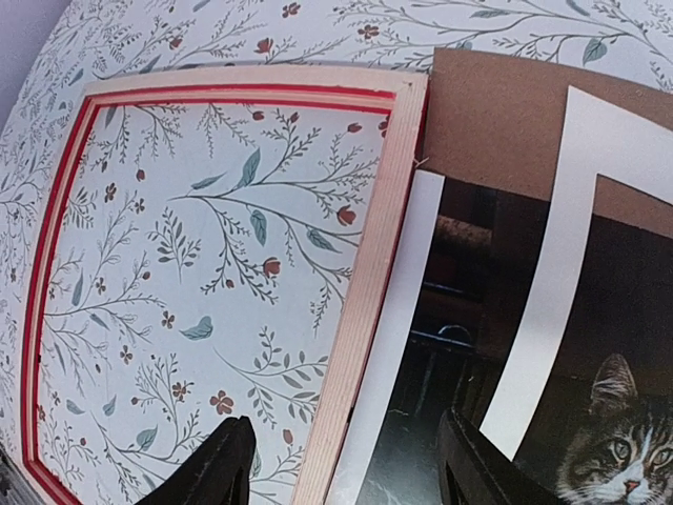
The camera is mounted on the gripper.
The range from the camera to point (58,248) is 28 cm.
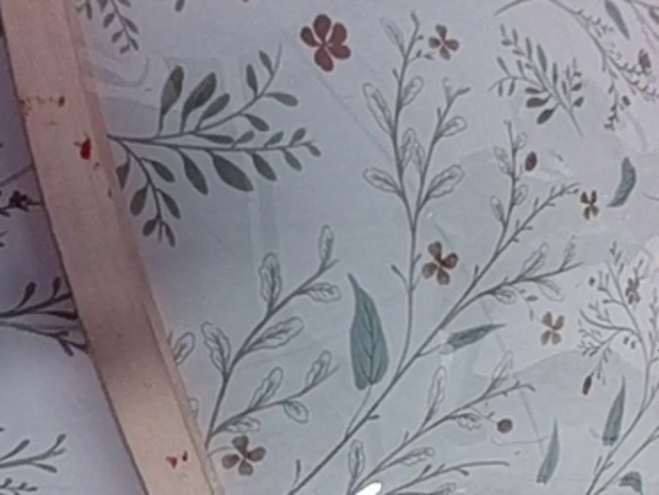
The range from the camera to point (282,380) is 17 cm.
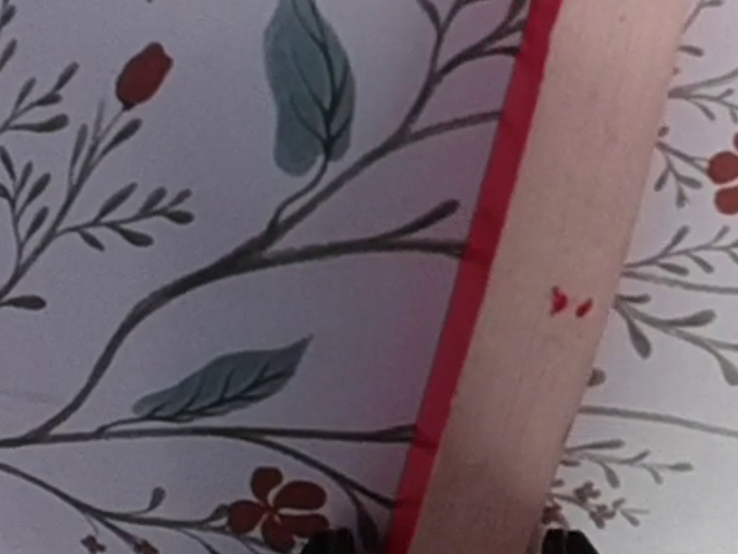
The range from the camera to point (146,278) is 9 cm.
